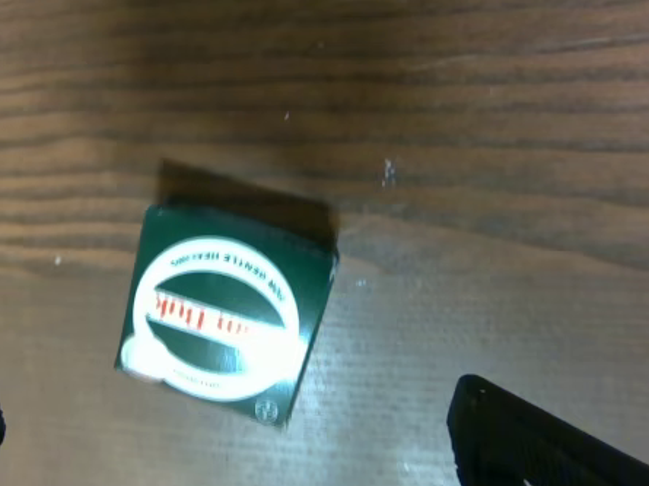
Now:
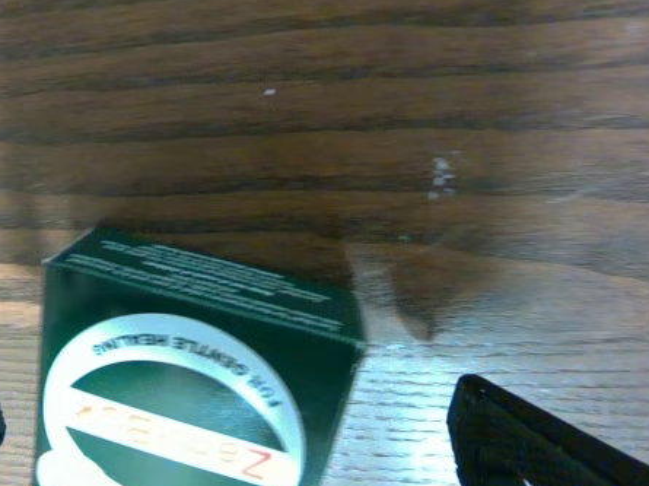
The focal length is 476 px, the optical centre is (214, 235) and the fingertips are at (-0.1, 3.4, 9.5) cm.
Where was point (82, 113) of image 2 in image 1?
[167, 125]
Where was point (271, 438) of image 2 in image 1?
[279, 321]
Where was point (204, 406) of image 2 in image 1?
[239, 300]
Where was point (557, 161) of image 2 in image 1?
[456, 166]
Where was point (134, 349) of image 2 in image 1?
[198, 262]
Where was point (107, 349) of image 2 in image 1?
[180, 262]
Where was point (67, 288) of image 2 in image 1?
[157, 225]
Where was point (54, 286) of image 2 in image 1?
[147, 225]
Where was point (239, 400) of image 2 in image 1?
[261, 296]
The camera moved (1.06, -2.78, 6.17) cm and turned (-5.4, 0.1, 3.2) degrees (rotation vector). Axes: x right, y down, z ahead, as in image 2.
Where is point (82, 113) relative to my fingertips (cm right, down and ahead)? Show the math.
Same point in image 1: (167, 125)
Lens distortion: small
With the camera's turn undone = (167, 125) rotated by (5.4, -0.1, -3.2) degrees = (157, 79)
Shift in x = 157 − 82 = 75 px
Pixels from centre = 157 − 214 = -57 px
Depth = (focal length × move right − pixels from centre × move ahead) / shift = (476 × 1.06 − (-57) × 6.17) / 75 = (504.56 − (-351.69)) / 75 = 856.25 / 75 = 11.4 cm
Right of the camera = (x − centre x) × depth / focal length = (82 − 214) × 11.4 / 476 = -3.2 cm
Down from the camera = (y − centre y) × depth / focal length = (113 − 235) × 11.4 / 476 = -2.9 cm
Offset = (right, down, depth) − fingertips = (-3.2, -2.9, 11.4) − (-0.1, 3.4, 9.5) = (-3.1, -6.3, 1.9) cm
Between the fingers? no
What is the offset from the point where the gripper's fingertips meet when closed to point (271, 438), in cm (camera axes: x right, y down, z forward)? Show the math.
Same point in image 1: (279, 321)
Lens distortion: small
With the camera's turn undone = (279, 321) rotated by (5.4, -0.1, -3.2) degrees = (281, 272)
Shift in y = 272 − 438 = -166 px
Pixels from centre = 272 − 235 = 37 px
Depth = (focal length × move down − pixels from centre × move ahead) / shift = (476 × (-2.78) − 37 × 6.17) / (-166) = (-1323.28 − 228.29) / (-166) = -1551.57 / (-166) = 9.3 cm
Right of the camera = (x − centre x) × depth / focal length = (271 − 214) × 9.3 / 476 = 1.1 cm
Down from the camera = (y − centre y) × depth / focal length = (438 − 235) × 9.3 / 476 = 4.0 cm
Offset = (right, down, depth) − fingertips = (1.1, 4.0, 9.3) − (-0.1, 3.4, 9.5) = (1.2, 0.6, -0.2) cm
Between the fingers? yes
